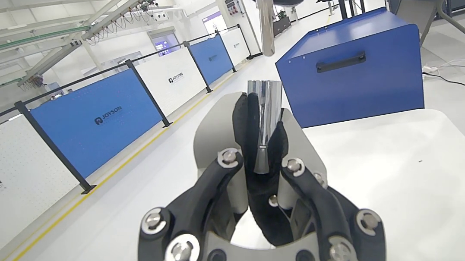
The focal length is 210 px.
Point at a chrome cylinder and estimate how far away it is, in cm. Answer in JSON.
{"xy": [263, 115], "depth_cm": 10.9}
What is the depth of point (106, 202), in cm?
197.5
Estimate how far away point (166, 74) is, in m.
3.730
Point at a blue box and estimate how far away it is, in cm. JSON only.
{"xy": [349, 73], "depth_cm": 62.1}
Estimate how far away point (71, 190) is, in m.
2.425
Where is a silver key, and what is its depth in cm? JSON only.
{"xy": [265, 25], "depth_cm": 12.6}
